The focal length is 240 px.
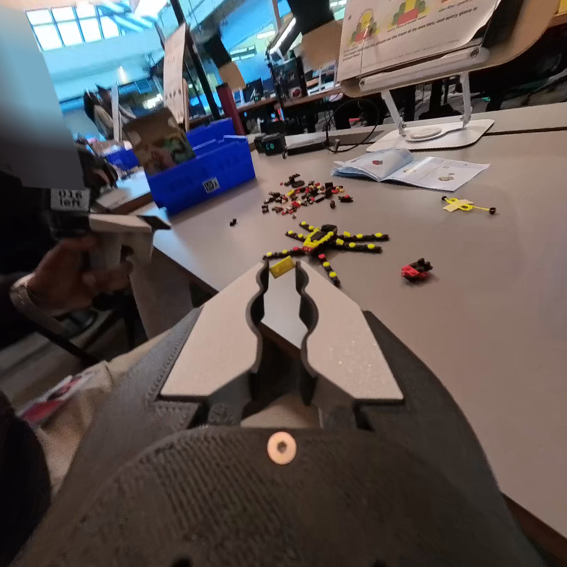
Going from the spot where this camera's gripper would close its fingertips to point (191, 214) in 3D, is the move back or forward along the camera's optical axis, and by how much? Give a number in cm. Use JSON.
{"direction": "forward", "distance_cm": 45.7}

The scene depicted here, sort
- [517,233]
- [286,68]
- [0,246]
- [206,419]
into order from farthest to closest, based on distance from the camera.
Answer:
[286,68]
[0,246]
[517,233]
[206,419]

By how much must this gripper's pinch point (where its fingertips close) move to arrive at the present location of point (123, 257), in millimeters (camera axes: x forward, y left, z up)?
(155, 207, 19)

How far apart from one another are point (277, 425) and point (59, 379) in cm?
171.2

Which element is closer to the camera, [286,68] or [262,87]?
[286,68]

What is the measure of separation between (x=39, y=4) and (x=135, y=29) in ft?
5.007

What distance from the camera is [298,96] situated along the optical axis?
2.079 meters

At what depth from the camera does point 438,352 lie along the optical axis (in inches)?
7.44

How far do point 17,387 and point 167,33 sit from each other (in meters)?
6.877

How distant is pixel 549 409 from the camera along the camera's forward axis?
0.145m

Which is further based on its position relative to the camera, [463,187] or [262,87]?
[262,87]

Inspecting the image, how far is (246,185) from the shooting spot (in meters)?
0.674

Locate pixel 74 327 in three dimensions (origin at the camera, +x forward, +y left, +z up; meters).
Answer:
(1.572, 1.379, -0.290)

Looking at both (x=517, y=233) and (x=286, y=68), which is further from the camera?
(x=286, y=68)

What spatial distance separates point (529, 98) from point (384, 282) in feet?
12.857

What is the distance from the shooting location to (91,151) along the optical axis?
30.4 cm

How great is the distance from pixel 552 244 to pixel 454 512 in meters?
0.316

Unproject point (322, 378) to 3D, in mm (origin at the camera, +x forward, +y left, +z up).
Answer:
(69, -11, -27)

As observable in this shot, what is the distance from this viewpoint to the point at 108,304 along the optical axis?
1.256 metres

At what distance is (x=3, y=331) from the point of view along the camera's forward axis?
0.295 meters

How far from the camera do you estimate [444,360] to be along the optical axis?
0.183 meters

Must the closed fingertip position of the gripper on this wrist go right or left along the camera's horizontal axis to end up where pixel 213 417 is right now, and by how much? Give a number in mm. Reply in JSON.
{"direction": "left", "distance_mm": 17}

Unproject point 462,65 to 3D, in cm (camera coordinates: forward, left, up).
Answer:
(38.4, -28.9, 35.3)

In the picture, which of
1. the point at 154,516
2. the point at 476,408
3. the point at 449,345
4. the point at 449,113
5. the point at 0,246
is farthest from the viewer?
the point at 449,113

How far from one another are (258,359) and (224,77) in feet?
11.058

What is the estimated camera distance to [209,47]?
7.722 ft

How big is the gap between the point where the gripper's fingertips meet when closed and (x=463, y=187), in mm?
363
